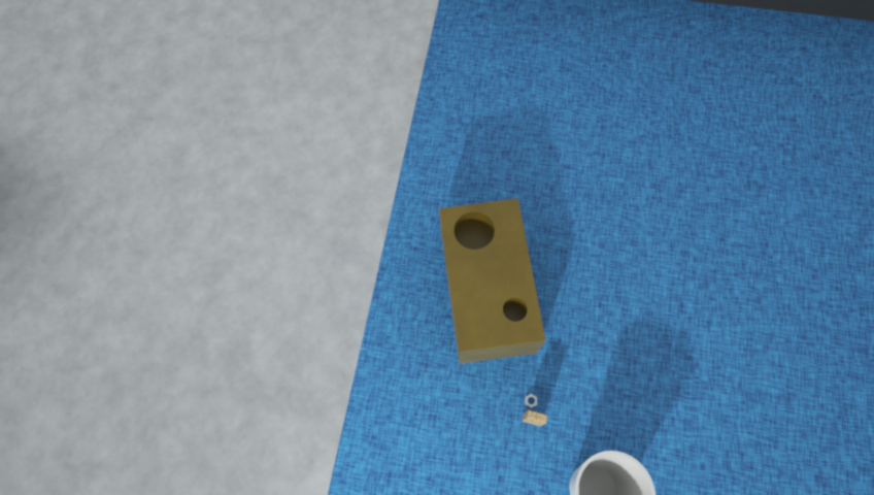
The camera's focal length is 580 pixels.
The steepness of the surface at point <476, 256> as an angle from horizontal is 0°.
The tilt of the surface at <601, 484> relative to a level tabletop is 0°.
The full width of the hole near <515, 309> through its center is 2.5cm.
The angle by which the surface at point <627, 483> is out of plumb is 7°.
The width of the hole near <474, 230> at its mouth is 4.4cm.
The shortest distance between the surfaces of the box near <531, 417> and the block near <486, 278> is 6.3cm.
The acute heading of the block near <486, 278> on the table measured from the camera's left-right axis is 83°.
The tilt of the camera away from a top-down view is 21°.
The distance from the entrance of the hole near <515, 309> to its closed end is 2.7cm.
